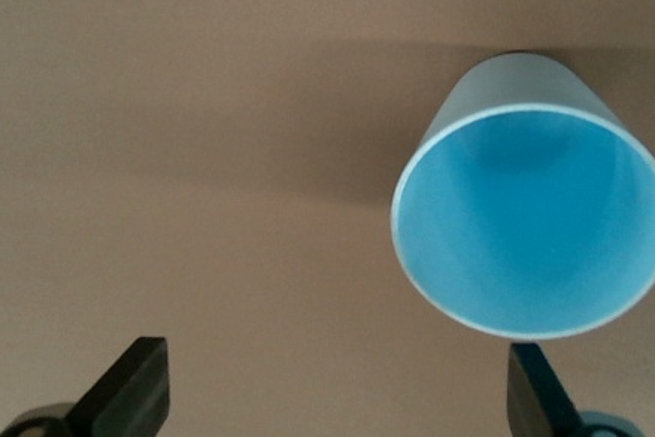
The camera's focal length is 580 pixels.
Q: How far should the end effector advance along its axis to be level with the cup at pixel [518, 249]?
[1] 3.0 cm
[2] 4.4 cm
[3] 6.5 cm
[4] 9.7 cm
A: [2] 4.4 cm
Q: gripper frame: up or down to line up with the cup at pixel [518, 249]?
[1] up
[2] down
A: [1] up
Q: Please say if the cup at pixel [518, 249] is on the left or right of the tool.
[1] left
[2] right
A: [2] right
